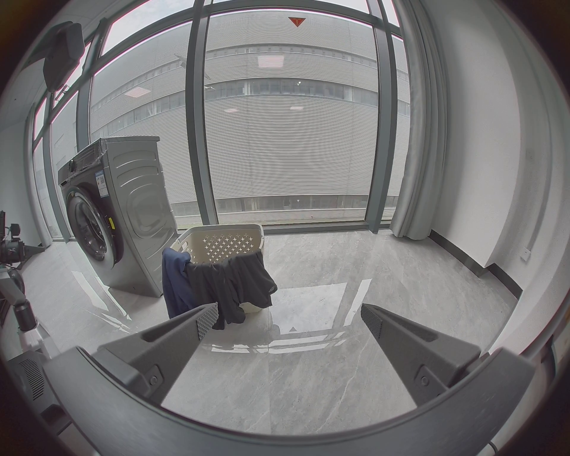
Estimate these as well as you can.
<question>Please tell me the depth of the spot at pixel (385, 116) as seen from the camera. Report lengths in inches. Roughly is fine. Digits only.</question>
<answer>37</answer>
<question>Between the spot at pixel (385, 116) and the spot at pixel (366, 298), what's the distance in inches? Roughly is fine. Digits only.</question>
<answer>53</answer>
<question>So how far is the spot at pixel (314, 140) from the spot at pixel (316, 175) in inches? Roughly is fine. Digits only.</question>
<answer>11</answer>
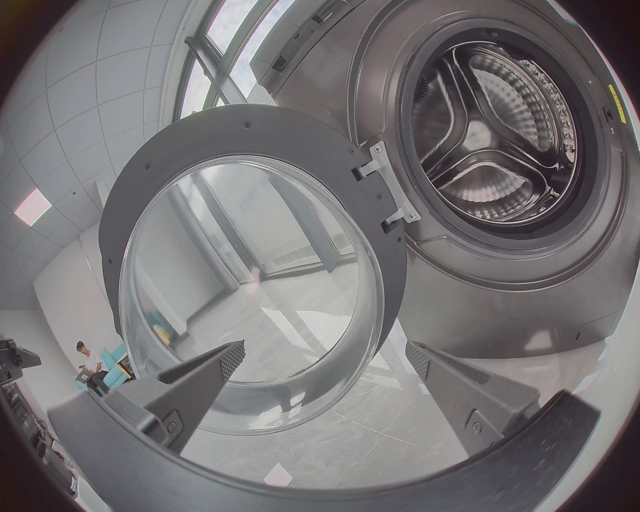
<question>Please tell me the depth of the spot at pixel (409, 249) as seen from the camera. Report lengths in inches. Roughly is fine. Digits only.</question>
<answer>11</answer>
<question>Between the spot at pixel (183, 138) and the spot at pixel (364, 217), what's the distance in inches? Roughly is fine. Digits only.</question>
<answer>10</answer>
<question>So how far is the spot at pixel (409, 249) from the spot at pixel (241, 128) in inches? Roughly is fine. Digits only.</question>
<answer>12</answer>
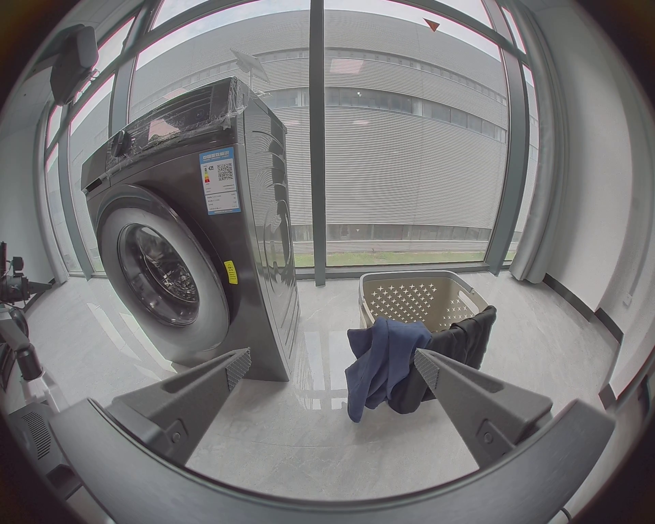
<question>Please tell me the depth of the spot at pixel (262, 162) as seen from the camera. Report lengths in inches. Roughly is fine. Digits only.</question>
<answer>13</answer>
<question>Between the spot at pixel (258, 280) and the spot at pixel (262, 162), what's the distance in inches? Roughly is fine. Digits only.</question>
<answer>10</answer>
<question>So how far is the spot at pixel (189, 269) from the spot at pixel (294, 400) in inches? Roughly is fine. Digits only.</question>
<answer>21</answer>
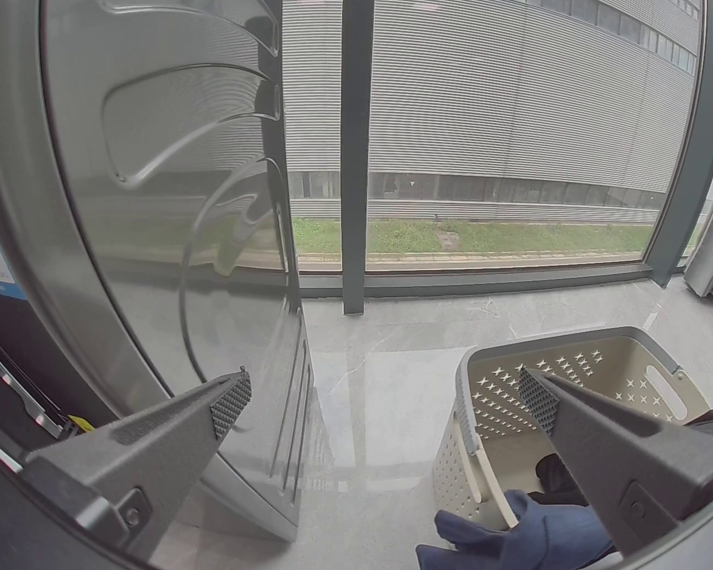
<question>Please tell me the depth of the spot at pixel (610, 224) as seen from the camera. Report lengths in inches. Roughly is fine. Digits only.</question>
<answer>37</answer>
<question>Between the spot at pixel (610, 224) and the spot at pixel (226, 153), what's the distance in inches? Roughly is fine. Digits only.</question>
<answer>55</answer>
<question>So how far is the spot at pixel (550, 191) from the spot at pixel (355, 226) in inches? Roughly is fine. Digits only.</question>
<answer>28</answer>
